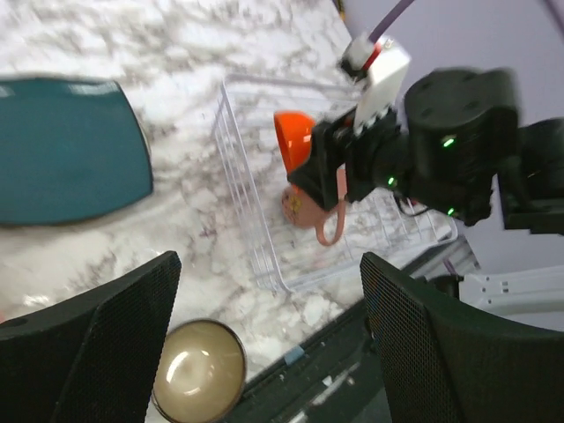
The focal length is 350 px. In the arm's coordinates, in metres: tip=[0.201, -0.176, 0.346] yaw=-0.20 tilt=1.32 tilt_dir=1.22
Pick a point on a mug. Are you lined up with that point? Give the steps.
Mug: at (293, 125)
Where the gripper would land if lowered vertically: (138, 326)
Error right in the image: about 0.116 m
Error up in the image: about 0.227 m
Image right, in the arm's axes = (cos(yaw), sin(yaw)) = (cos(-0.20), sin(-0.20)) = (0.980, -0.199)
Image up, in the arm's axes = (-sin(yaw), cos(yaw)) = (0.199, 0.980)
Move = error right * image right + error up * image up = 0.116 * (0.980, -0.199) + 0.227 * (0.199, 0.980) = (0.159, 0.199) m
Target = tip + move = (0.201, -0.176) + (0.159, 0.199) = (0.360, 0.023) m
Distance to move = sqrt(0.159^2 + 0.199^2) = 0.255 m
Lined up (within 0.02 m)? 0.255 >= 0.02, so no
